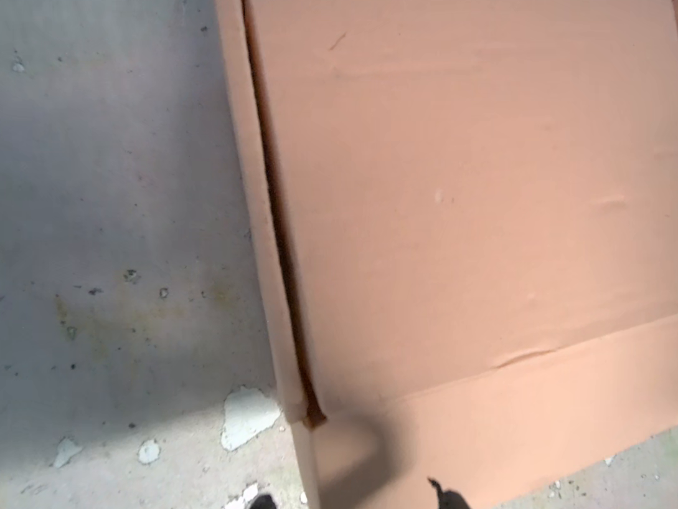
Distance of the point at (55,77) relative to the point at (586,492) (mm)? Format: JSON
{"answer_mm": 250}
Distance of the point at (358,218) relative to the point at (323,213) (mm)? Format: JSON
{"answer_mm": 9}
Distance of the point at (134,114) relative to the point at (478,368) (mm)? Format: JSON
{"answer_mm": 126}
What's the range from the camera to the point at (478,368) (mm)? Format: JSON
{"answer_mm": 111}
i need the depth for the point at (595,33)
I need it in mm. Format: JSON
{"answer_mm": 129}
